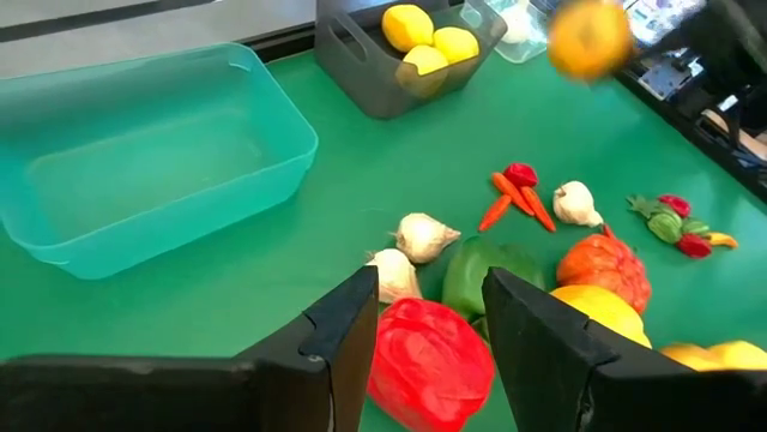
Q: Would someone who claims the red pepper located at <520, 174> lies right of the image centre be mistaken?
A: no
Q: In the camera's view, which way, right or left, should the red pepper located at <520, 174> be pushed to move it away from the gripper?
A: right
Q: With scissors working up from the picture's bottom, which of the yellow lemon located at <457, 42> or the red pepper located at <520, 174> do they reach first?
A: the red pepper
